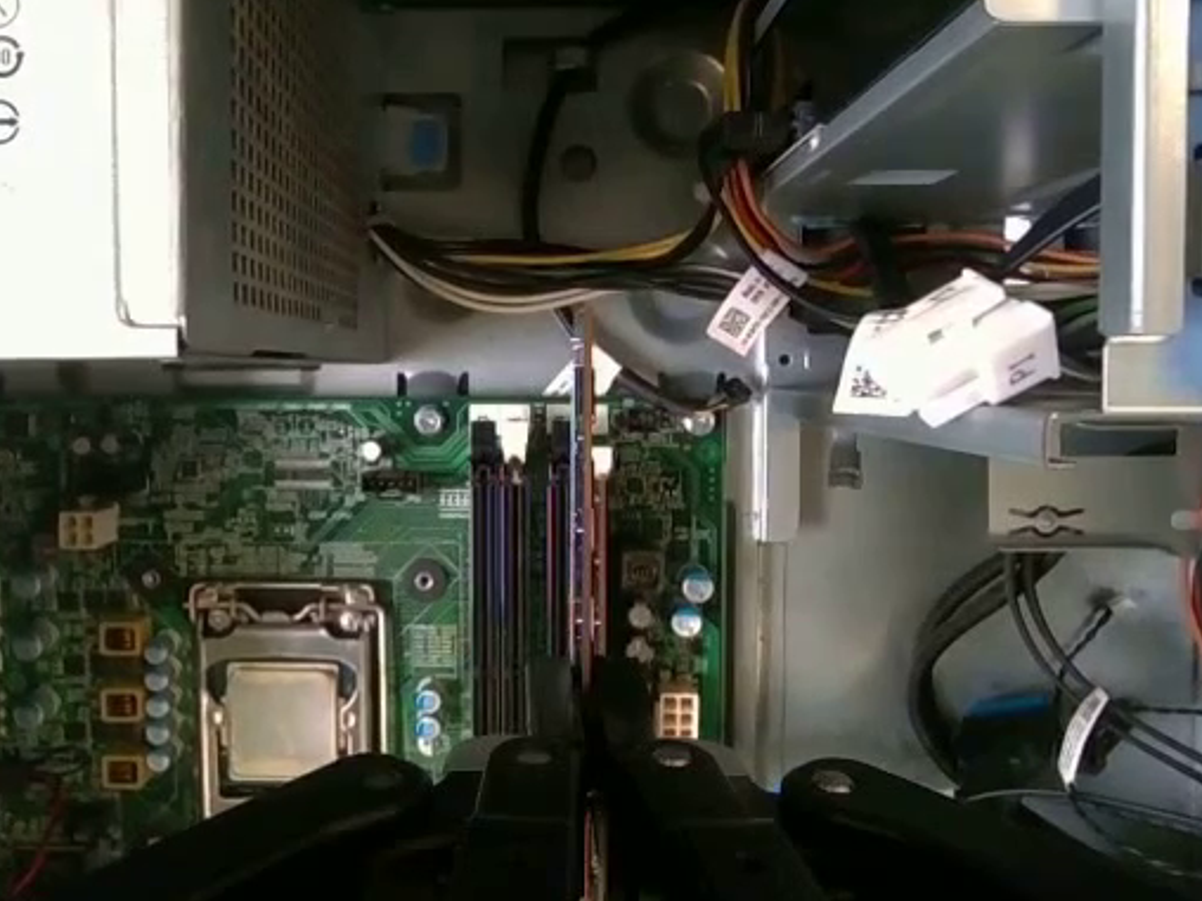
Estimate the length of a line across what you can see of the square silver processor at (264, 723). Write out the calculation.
Actual size ≈ 3.0 cm
Edge pixels: (225, 723), (337, 723)
Size in the image = 337 - 225 = 112 px
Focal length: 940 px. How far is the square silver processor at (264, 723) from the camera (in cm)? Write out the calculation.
Depth = focal length · actual size / size in the image = 940 · 3.0 / 112 = 25.2 cm
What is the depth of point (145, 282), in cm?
10.9
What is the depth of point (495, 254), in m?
0.24
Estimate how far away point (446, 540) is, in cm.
25.5
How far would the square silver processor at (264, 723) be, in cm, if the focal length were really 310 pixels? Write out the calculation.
Depth = focal length · actual size / size in the image = 310 · 3.0 / 112 = 8.3 cm
